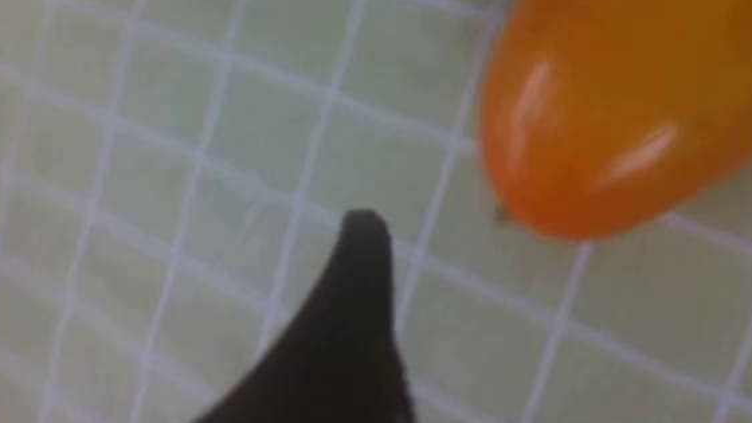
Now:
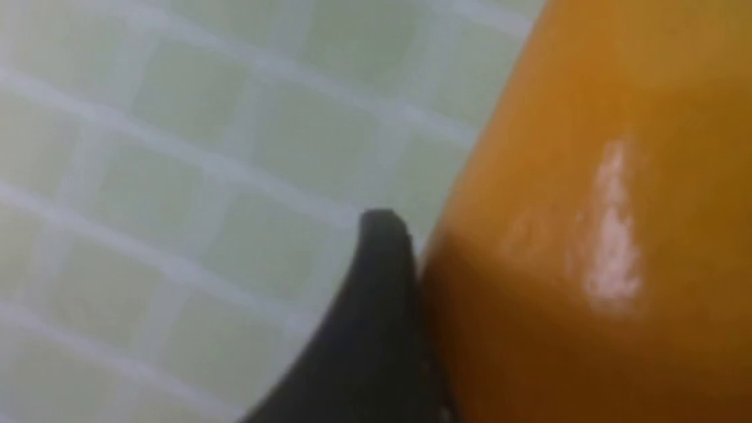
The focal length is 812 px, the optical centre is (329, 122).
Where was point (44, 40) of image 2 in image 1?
[363, 148]
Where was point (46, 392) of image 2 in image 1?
out of view
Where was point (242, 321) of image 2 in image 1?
out of view
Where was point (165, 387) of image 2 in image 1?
out of view
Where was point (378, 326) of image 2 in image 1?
on the gripper
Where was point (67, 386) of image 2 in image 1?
out of view
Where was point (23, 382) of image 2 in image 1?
out of view
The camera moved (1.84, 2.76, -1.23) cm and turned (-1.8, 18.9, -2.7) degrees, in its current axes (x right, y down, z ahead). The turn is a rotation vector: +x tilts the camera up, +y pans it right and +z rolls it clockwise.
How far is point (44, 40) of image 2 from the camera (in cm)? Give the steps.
Match in image 1: (363, 148)
Lens distortion: small
Without the rotation = (363, 148) rotated by (1.8, -18.9, 2.7) degrees = (88, 118)
Parallax in y = 118 - 40 = 78 px
Pixels from centre = 118 - 122 = -4 px
Depth = (focal length * move down - pixels from centre * move ahead) / parallax = (812 * 2.76 - (-4) * (-1.23)) / 78 = (2241.12 - 4.92) / 78 = 2236.2 / 78 = 28.7 cm
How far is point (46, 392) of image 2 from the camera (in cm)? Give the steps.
Match in image 1: out of view, so can't triangulate
Estimated depth ~ 30.3 cm
